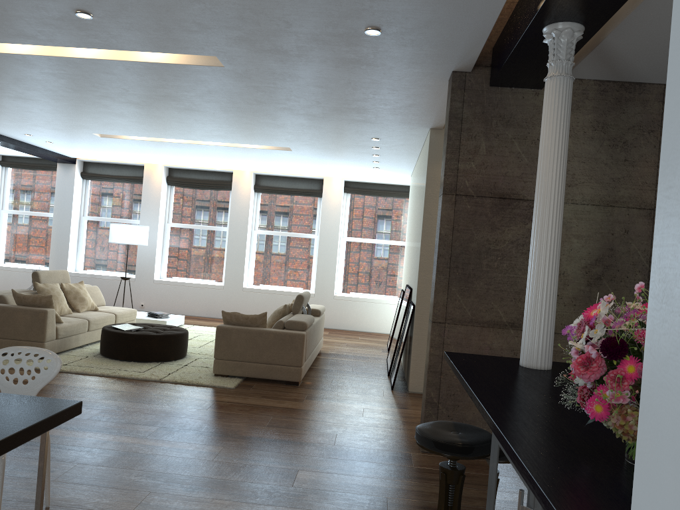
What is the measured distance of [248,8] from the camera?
3.73m

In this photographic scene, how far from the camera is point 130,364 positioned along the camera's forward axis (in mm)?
6807

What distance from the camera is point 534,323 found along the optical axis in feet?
11.0

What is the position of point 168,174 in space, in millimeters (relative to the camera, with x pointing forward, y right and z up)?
(12257, -3573, 1665)

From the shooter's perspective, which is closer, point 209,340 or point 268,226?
point 209,340

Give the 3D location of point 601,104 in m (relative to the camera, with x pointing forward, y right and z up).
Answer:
(4.53, 2.02, 1.16)

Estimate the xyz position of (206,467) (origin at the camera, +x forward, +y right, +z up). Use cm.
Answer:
(393, -89, -142)

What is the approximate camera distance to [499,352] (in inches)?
180

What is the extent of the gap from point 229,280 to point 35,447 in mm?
7868

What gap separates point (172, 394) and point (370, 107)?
3450mm

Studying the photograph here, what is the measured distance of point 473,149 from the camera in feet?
15.1

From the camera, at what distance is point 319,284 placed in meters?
11.7

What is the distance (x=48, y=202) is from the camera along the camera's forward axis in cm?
1250

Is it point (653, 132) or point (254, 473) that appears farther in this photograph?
point (653, 132)

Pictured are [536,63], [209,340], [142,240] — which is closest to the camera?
[536,63]

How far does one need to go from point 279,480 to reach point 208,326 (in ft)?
23.4

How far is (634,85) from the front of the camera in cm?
452

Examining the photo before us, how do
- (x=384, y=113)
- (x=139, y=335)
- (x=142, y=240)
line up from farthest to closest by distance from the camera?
(x=142, y=240)
(x=139, y=335)
(x=384, y=113)

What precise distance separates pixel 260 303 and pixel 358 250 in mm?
2266

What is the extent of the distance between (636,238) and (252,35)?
128 inches

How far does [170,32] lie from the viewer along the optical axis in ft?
14.0

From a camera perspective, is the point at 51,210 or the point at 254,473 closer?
the point at 254,473

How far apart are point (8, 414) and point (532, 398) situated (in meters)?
2.19
